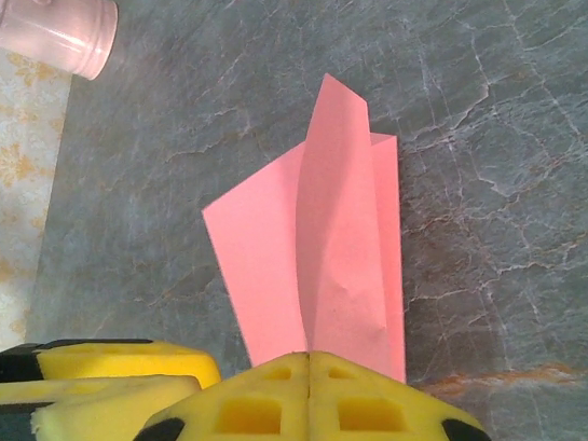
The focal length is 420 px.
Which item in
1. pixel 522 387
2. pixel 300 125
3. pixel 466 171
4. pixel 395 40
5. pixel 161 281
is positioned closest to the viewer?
pixel 522 387

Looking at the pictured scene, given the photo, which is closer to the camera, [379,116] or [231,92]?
[379,116]

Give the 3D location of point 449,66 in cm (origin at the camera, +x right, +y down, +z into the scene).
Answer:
(6.0, -5.9, 15.8)

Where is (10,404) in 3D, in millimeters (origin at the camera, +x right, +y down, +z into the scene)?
(-65, 42, 99)

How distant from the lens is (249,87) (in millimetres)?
254

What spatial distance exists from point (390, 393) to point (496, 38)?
133mm

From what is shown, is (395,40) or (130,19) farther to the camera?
(130,19)

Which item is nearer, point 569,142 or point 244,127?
point 569,142

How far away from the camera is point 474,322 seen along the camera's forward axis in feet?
0.451

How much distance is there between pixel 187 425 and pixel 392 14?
180 millimetres

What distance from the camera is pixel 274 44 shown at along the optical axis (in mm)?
242

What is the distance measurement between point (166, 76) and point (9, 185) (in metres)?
0.354

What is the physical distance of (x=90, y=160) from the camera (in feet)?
1.467

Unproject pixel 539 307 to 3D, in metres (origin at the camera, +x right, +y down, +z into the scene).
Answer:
(0.074, 0.026, 0.124)

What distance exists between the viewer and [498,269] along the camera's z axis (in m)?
0.134

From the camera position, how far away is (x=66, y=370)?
0.486ft

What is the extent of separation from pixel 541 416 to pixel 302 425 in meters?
0.095

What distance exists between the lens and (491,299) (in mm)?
134

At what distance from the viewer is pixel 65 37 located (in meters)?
0.430

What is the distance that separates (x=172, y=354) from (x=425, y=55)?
15.0cm

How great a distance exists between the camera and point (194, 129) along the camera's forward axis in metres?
0.294

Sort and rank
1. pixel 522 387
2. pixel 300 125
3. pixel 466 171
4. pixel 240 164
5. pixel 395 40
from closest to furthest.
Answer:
pixel 522 387 < pixel 466 171 < pixel 395 40 < pixel 300 125 < pixel 240 164

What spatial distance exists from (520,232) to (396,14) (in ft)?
0.360
